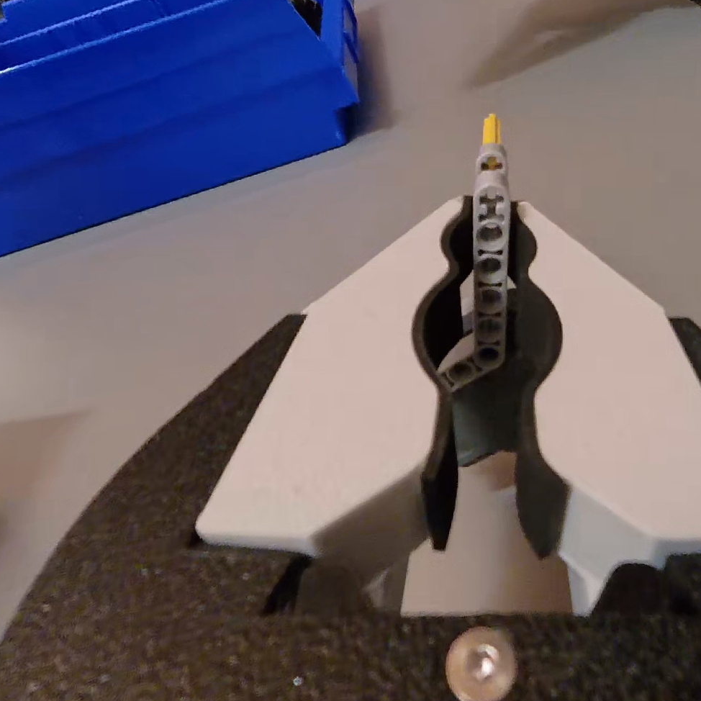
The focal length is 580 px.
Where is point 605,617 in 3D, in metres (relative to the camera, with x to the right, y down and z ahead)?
(0.025, 0.025, 0.055)

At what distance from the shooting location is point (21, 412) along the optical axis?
1.026ft

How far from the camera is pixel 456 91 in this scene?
358 millimetres

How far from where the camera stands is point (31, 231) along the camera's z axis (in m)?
0.415

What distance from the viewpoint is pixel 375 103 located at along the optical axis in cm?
38.8

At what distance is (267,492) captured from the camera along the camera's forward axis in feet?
0.249

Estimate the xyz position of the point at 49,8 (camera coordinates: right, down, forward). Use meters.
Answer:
(-0.230, -0.273, 0.491)

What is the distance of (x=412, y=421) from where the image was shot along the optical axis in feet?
0.263

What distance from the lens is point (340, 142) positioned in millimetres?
361

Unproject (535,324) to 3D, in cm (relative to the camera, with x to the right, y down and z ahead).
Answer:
(3.2, -0.4, 9.6)

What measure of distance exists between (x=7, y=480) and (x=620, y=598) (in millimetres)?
280

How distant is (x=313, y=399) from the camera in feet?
0.282

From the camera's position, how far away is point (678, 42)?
0.296 m

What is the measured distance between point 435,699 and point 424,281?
0.217 feet

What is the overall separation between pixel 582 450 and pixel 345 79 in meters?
0.308
